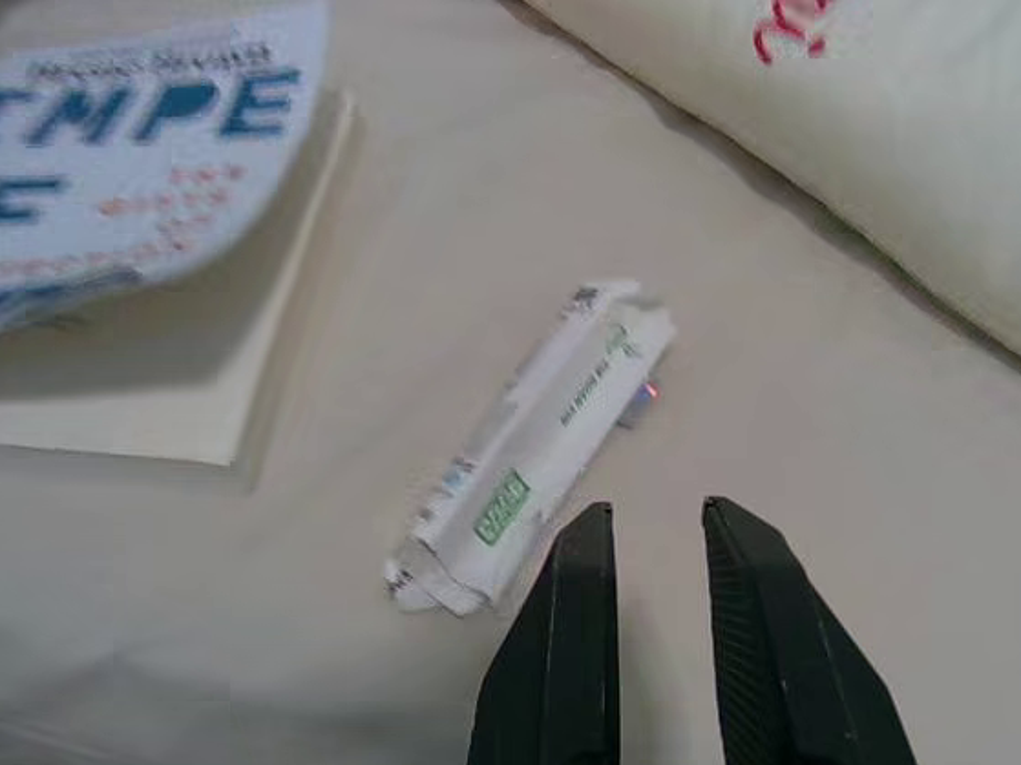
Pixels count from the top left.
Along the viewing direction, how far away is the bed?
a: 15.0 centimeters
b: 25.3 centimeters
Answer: b
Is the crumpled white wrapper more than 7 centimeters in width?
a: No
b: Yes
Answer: a
